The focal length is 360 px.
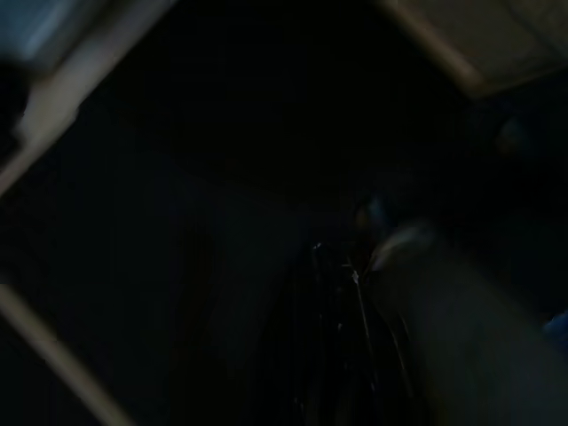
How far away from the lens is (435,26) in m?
0.545

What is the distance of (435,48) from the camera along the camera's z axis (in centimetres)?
55.1

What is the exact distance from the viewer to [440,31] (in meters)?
0.545

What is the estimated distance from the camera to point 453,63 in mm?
551

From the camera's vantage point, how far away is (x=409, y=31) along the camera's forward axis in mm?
551

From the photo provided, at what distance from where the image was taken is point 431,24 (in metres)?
0.545

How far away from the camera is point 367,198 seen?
1.938ft

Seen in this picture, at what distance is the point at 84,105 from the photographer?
2.059ft

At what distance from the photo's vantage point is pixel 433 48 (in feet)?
1.807
